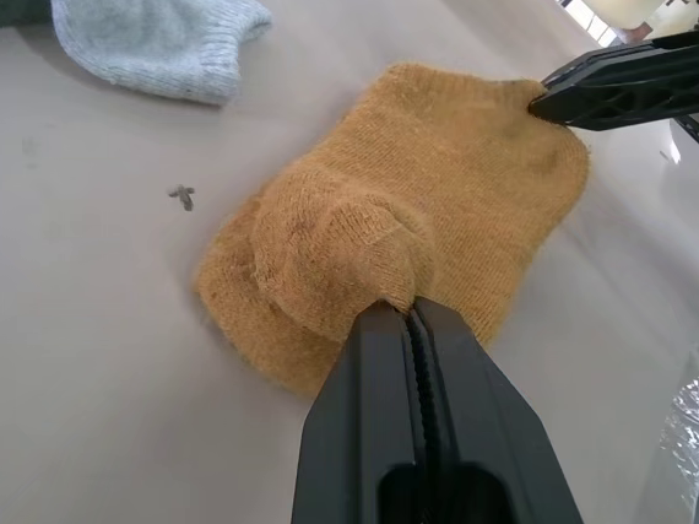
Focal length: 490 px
sensor-to-pixel column 256, row 422 distance (m) ... 0.108
sensor-to-pixel column 584, row 347 distance (m) ... 0.189
sensor-to-pixel column 139, row 134 distance (m) ... 0.142
